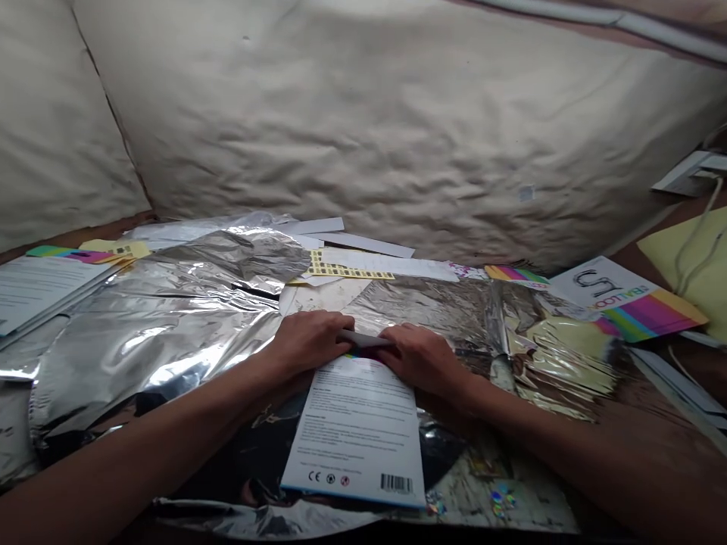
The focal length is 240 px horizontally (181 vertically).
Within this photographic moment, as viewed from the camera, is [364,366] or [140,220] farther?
[140,220]

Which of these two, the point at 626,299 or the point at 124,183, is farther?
the point at 626,299

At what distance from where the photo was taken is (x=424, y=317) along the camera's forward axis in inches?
18.67

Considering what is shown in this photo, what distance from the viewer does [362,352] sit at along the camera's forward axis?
1.172 ft

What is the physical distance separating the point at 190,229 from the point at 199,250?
0.101 m

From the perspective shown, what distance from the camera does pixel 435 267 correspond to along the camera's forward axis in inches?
25.99

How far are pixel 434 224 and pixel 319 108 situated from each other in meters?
0.386

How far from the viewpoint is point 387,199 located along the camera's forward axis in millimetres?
548

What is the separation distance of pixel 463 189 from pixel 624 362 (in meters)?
0.553

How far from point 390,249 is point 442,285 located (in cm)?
18.0

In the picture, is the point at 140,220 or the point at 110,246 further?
the point at 140,220

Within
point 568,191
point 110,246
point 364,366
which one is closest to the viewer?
point 364,366

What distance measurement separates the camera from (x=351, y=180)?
1.692ft

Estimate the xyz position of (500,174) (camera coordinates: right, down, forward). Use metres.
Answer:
(0.279, -0.264, 0.505)

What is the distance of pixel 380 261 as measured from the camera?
0.633m

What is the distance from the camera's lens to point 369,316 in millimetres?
439

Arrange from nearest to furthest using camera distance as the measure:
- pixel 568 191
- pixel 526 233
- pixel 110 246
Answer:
1. pixel 110 246
2. pixel 568 191
3. pixel 526 233

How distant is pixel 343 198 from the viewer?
0.549m

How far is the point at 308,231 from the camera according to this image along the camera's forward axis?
0.603 metres

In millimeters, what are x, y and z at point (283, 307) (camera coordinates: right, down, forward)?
(-142, 82, 410)

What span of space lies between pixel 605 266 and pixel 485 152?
497 mm

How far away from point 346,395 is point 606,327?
2.063 feet

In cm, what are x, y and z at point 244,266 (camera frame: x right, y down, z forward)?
(-24.2, -1.6, 46.5)
